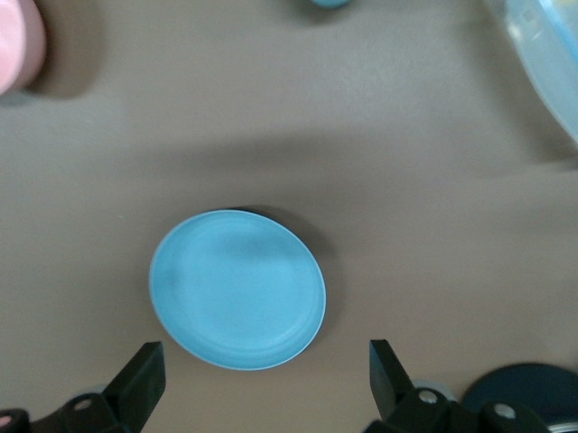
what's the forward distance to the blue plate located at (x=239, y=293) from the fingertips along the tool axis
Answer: ~24.6 cm
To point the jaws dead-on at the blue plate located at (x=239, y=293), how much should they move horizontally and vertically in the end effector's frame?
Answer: 4.8 cm left; 5.9 cm down
